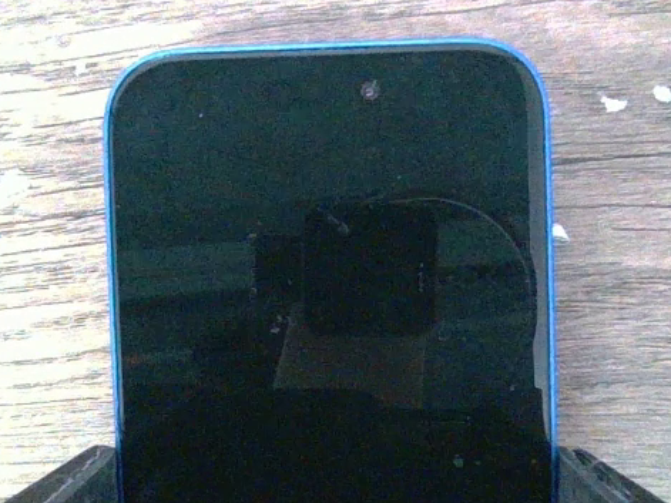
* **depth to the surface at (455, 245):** 8.7cm
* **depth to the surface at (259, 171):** 8.8cm
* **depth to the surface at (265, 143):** 8.9cm
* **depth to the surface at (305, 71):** 8.9cm
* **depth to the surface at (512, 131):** 8.8cm
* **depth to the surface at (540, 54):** 10.2cm
